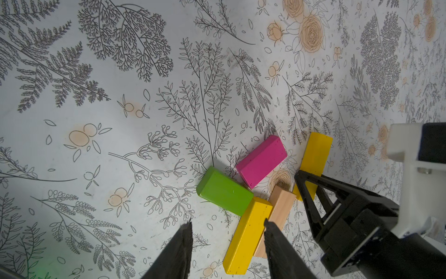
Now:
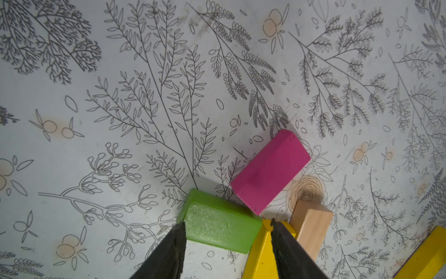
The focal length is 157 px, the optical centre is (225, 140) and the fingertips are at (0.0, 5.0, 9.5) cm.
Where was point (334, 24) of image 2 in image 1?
[307, 76]
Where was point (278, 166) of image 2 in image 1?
[268, 158]
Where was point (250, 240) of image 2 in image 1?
[243, 208]
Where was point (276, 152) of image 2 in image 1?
[267, 148]
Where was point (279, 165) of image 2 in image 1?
[268, 157]
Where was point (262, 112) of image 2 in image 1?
[261, 121]
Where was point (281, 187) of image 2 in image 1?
[267, 173]
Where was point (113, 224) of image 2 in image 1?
[153, 184]
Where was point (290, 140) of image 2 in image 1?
[277, 142]
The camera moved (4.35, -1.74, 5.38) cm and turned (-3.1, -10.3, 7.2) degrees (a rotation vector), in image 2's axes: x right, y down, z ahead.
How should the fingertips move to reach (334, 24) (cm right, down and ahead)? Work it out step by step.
In image 1: (307, 76)
Lens distortion: small
Corrected for the turn = (307, 76) rotated by (3.1, 10.3, -7.2) degrees = (339, 44)
Shift in y = 44 - 24 = 20 px
Pixels from centre = 44 - 140 = -96 px
Depth = (focal length * move down - pixels from centre * move ahead) / shift = (157 * (-1.74) - (-96) * 5.38) / 20 = (-273.18 - (-516.48)) / 20 = 243.3 / 20 = 12.2 cm
Right of the camera: about 8.5 cm
Down from the camera: about -8.5 cm
From the fingertips = (right, down, depth) - fingertips = (8.5, -8.5, 12.2) - (0.0, 5.0, 9.5) = (8.5, -13.5, 2.7) cm
Between the fingers? no
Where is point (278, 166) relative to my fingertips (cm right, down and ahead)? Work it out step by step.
In image 1: (268, 158)
Lens distortion: small
Corrected for the turn = (268, 158) rotated by (3.1, 10.3, -7.2) degrees = (302, 143)
Shift in x = 302 - 278 = 24 px
Pixels from centre = 302 - 225 = 77 px
Depth = (focal length * move right - pixels from centre * move ahead) / shift = (157 * 4.35 - 77 * 5.38) / 24 = (682.95 - 414.26) / 24 = 268.69 / 24 = 11.2 cm
Right of the camera = (x - centre x) * depth / focal length = (278 - 225) * 11.2 / 157 = 3.8 cm
Down from the camera = (y - centre y) * depth / focal length = (166 - 140) * 11.2 / 157 = 1.9 cm
From the fingertips = (right, down, depth) - fingertips = (3.8, 1.9, 11.2) - (0.0, 5.0, 9.5) = (3.8, -3.1, 1.7) cm
Between the fingers? no
